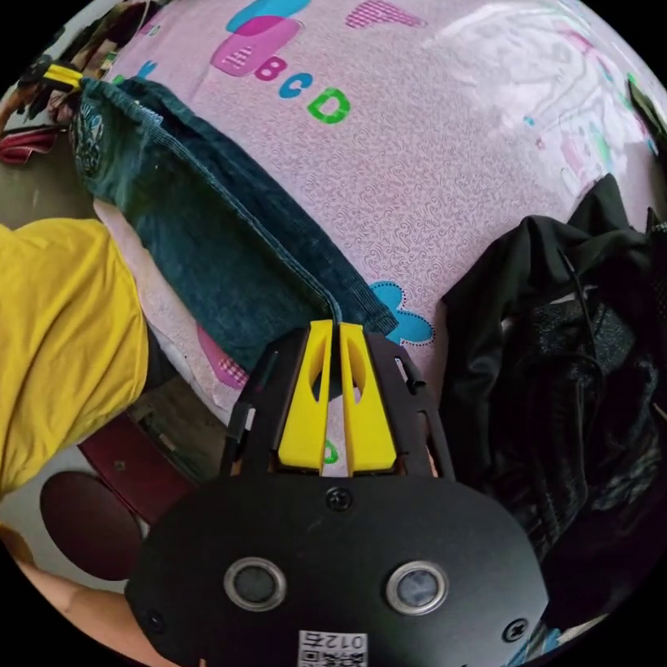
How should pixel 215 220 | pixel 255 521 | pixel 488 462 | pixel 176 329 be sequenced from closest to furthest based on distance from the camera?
pixel 255 521
pixel 488 462
pixel 215 220
pixel 176 329

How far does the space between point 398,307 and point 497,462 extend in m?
0.195

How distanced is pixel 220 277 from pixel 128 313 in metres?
0.237

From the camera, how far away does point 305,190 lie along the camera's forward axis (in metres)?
0.221

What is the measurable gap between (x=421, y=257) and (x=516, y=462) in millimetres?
229

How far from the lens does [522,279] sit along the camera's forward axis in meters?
0.170

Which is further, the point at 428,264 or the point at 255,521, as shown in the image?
the point at 428,264

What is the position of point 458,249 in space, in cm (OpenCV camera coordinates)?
(13.3, -8.8, 21.0)

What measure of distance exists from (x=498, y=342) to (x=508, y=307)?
1.42 inches

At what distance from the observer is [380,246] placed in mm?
225

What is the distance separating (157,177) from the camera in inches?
8.85

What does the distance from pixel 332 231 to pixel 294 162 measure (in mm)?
95

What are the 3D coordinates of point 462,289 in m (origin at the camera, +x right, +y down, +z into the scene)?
(0.136, -0.045, 0.213)

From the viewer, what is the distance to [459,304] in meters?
0.216

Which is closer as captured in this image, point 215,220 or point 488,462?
point 488,462

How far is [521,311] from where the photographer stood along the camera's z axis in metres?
0.202

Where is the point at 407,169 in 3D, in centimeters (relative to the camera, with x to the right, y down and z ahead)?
(7.8, -16.8, 19.1)

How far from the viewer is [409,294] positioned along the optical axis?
0.240m

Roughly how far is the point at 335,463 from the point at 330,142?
1.509 feet

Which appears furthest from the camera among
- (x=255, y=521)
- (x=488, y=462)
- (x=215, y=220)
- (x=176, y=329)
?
(x=176, y=329)

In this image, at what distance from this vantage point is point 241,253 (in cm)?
24.7

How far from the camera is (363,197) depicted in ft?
0.697

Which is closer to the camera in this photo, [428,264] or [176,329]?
[428,264]
